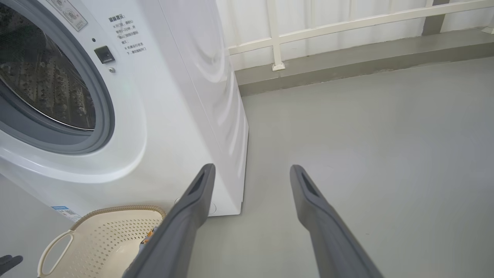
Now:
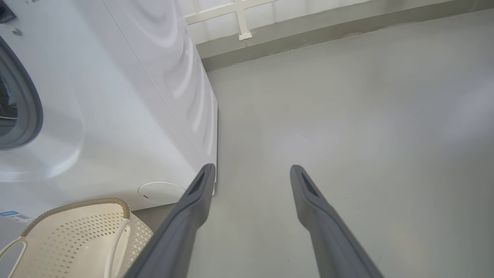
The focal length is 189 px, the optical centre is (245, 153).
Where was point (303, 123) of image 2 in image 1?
[330, 154]
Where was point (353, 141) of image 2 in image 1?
[379, 176]
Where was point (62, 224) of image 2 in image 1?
[104, 224]
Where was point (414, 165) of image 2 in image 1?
[442, 207]
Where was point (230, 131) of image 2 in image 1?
[258, 155]
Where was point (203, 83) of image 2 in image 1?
[239, 109]
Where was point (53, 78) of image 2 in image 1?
[130, 105]
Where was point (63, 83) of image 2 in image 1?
[138, 110]
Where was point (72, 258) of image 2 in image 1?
[106, 255]
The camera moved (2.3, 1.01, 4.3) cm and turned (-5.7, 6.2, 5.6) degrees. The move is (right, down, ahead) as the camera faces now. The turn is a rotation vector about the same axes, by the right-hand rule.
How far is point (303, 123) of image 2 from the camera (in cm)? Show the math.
Match in image 1: (330, 154)
Lens distortion: small
With the camera's turn undone = (330, 154) rotated by (5.7, -6.2, -5.6) degrees = (306, 128)
Parallax in y = 128 - 123 = 5 px, too small to triangulate
Depth ≈ 61.5 cm
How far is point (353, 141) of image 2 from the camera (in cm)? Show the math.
Match in image 1: (379, 176)
Lens distortion: small
With the camera's turn undone = (379, 176) rotated by (5.7, -6.2, -5.6) degrees = (351, 145)
Parallax in y = 145 - 141 = 4 px, too small to triangulate
Depth ≈ 52.7 cm
